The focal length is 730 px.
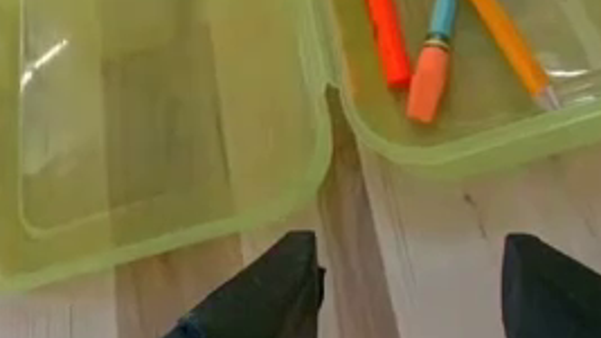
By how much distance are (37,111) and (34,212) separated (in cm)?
4.1

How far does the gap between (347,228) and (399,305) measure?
0.029 meters

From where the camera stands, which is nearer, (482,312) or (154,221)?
(482,312)

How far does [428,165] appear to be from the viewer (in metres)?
0.207

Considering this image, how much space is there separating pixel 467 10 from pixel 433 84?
35 millimetres

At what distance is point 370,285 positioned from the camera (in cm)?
22.5

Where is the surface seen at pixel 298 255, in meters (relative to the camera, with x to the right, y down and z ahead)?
(0.000, 0.011, 0.097)

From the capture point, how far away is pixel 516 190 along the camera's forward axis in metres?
0.224

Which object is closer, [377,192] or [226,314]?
[226,314]

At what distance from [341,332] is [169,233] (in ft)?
0.213

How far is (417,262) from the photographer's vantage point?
0.733 feet

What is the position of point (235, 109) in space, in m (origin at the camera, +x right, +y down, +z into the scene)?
(-0.022, -0.021, 0.259)

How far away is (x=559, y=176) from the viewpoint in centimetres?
22.2

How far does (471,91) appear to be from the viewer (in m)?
0.239

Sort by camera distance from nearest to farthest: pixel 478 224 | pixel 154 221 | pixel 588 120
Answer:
pixel 588 120
pixel 478 224
pixel 154 221

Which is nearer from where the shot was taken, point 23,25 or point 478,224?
point 478,224

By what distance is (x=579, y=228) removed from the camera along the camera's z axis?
215mm

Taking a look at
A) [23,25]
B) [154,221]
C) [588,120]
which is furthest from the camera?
[23,25]

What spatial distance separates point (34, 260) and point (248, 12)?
11.5 centimetres

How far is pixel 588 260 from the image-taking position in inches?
8.31

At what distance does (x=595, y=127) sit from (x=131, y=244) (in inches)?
5.92

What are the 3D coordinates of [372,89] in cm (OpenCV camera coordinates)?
(2.5, -2.7, 24.6)

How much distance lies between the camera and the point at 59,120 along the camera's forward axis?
27.5 centimetres
